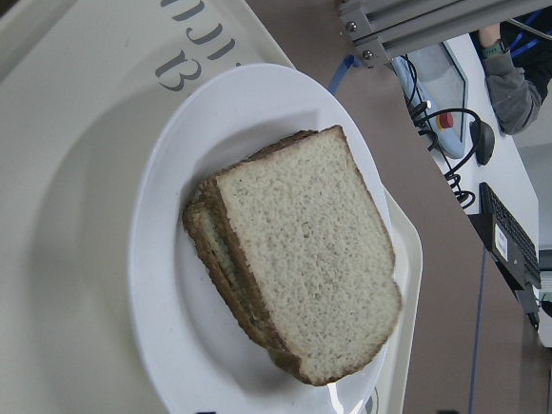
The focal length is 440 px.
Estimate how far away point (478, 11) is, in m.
0.352
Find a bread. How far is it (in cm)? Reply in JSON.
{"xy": [285, 227], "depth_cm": 22.5}
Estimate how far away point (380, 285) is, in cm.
26.2
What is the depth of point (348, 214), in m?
0.254
